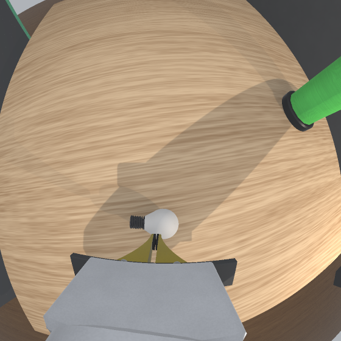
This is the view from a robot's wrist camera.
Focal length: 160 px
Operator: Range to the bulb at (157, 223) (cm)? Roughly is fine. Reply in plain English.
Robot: The distance between the lens and the bulb at (157, 223) is 17 cm.
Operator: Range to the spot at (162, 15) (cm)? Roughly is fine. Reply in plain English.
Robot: The distance between the lens and the spot at (162, 15) is 28 cm.
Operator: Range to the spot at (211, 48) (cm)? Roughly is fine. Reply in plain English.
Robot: The distance between the lens and the spot at (211, 48) is 27 cm.
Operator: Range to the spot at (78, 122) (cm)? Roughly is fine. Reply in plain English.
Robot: The distance between the lens and the spot at (78, 122) is 21 cm.
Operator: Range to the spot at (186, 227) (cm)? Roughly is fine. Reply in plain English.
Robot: The distance between the lens and the spot at (186, 227) is 21 cm.
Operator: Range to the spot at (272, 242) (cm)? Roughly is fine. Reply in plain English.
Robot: The distance between the lens and the spot at (272, 242) is 22 cm.
